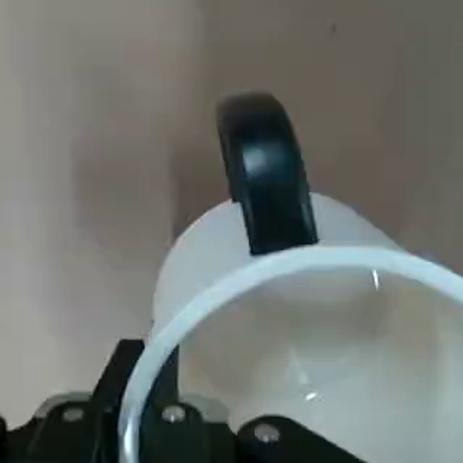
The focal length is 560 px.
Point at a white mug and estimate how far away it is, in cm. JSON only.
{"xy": [362, 369], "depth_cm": 18.4}
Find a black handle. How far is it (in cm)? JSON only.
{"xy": [265, 174], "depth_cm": 12.0}
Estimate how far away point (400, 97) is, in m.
0.22
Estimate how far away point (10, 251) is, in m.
0.24
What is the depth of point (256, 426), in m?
0.11
